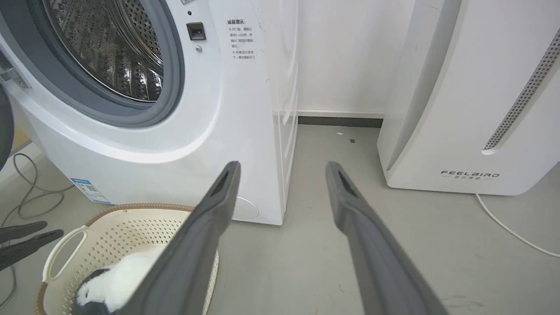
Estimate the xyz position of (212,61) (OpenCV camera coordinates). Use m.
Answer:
(-0.096, -0.137, 0.312)

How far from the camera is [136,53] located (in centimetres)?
70.3

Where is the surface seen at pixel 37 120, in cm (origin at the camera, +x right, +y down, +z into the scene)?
(-51.9, -7.7, 43.7)

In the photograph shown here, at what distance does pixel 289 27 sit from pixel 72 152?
582mm

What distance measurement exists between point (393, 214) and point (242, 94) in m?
0.536

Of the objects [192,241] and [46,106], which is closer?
[192,241]

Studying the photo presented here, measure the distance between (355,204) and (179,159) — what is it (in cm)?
42.3

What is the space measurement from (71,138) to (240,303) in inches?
20.53

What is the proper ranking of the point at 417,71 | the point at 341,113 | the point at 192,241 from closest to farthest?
1. the point at 192,241
2. the point at 417,71
3. the point at 341,113

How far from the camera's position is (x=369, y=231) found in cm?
7.6

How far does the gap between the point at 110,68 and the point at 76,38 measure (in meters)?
0.102

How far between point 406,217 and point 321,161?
1.023ft

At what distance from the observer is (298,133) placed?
923 millimetres

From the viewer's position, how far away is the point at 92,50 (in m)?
0.583

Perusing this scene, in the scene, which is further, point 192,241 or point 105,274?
point 105,274

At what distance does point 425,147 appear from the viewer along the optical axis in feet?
1.700

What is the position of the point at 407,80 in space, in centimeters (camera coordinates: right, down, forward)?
(31.1, -18.3, 51.8)

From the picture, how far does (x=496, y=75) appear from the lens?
1.237ft

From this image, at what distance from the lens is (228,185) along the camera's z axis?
0.093 m

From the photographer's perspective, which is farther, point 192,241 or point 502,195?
point 502,195

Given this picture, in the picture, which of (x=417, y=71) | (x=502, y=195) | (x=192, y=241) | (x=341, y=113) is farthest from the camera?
(x=341, y=113)

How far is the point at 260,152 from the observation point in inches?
15.50

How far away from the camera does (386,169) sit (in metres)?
0.652
